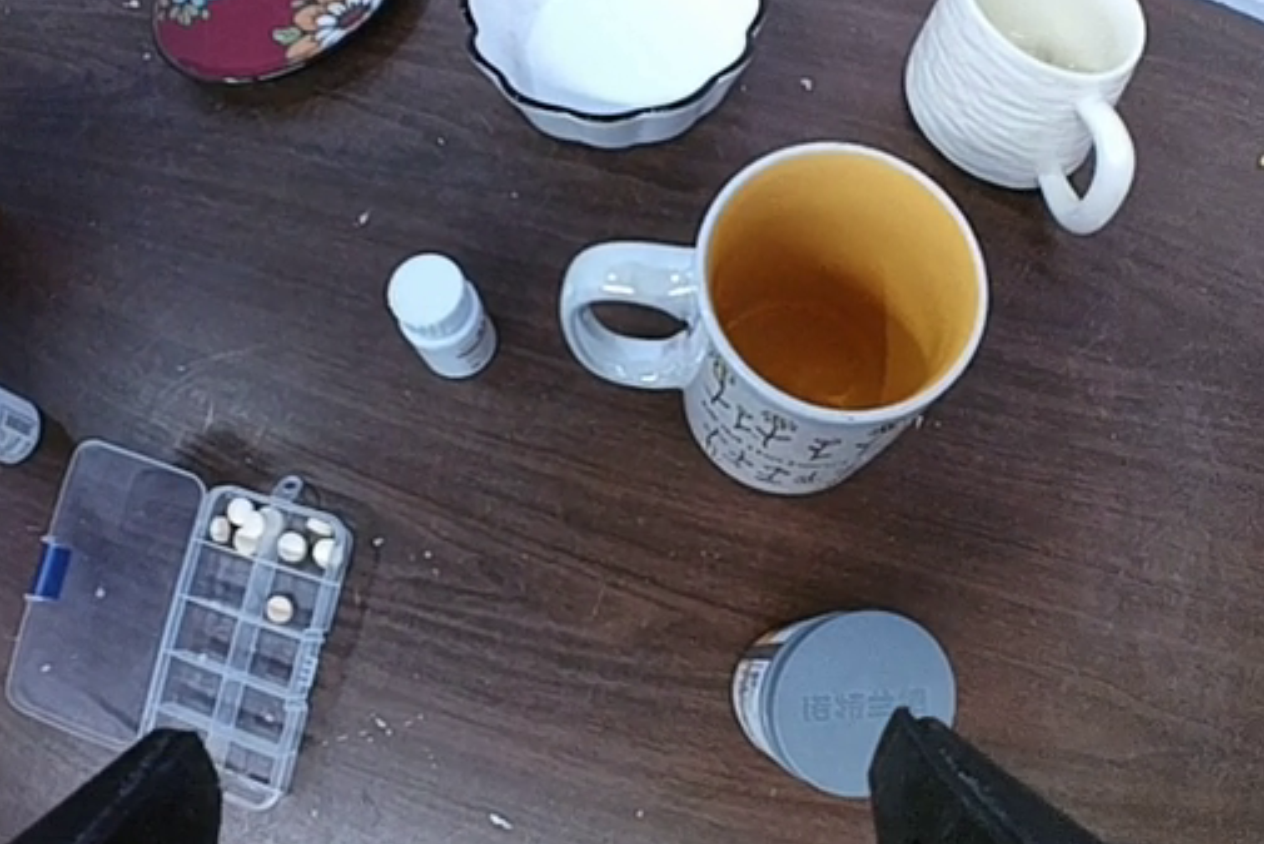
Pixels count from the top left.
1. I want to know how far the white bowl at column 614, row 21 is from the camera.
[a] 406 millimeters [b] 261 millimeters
[a]
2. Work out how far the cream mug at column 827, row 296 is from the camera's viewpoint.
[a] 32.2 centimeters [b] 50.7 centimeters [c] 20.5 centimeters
[a]
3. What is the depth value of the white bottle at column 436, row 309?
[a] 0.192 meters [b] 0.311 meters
[b]
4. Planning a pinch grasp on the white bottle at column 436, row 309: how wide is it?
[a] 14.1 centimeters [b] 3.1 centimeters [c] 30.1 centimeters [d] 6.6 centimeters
[b]
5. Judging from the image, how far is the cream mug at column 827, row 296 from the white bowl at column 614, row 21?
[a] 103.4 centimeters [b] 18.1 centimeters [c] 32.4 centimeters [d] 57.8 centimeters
[b]
